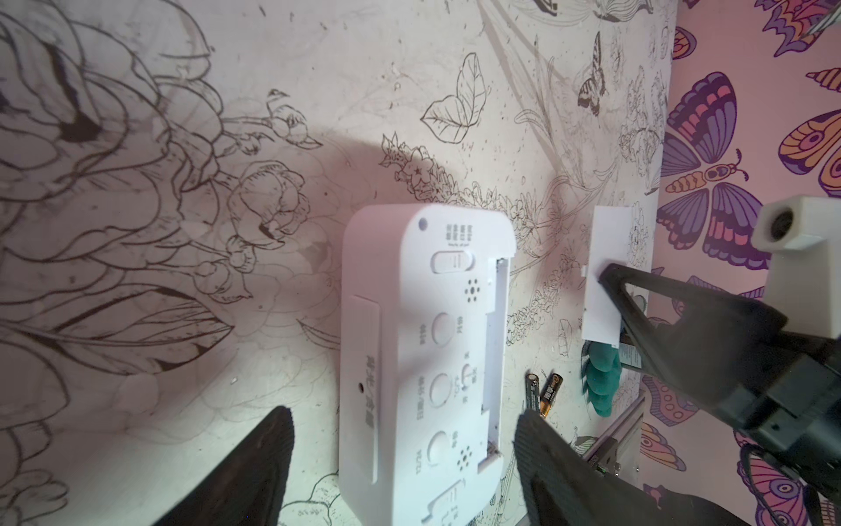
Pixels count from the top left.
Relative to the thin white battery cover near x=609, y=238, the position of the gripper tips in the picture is lower.
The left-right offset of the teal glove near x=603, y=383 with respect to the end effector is 0.232 m right.
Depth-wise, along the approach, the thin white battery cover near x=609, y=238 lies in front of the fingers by 0.137 m.
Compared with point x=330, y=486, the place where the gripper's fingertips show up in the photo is higher.
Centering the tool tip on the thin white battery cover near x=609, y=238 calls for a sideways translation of 0.150 m right.
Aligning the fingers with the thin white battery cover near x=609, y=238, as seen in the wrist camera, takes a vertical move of 0.003 m up.
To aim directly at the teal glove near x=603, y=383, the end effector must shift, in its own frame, down.
